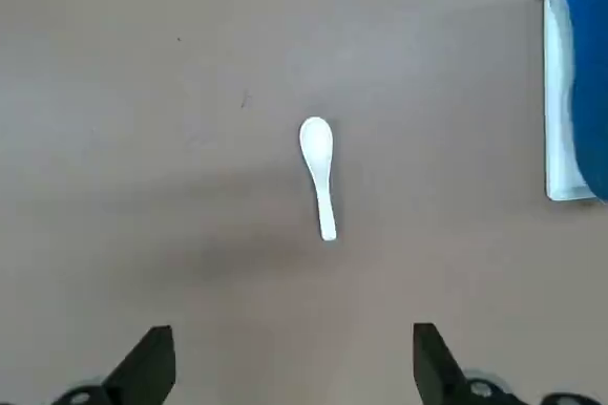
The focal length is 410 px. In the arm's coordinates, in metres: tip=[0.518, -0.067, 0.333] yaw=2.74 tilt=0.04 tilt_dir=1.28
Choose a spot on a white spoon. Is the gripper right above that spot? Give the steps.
White spoon: at (314, 132)
Spot straight below the gripper: (311, 187)
Error right in the picture: about 0.004 m
Error up in the picture: about 0.065 m
Picture right, in the arm's axes = (cos(yaw), sin(yaw)) = (cos(2.74), sin(2.74)) = (-0.920, 0.391)
Picture up, in the arm's axes = (-sin(yaw), cos(yaw)) = (-0.391, -0.920)
Move = error right * picture right + error up * picture up = 0.004 * (-0.920, 0.391) + 0.065 * (-0.391, -0.920) = (-0.029, -0.058) m
Target = tip + move = (0.518, -0.067) + (-0.029, -0.058) = (0.489, -0.125) m
Distance to move = sqrt((-0.029)^2 + (-0.058)^2) = 0.065 m
Lined up (within 0.02 m)? 0.065 >= 0.02, so no
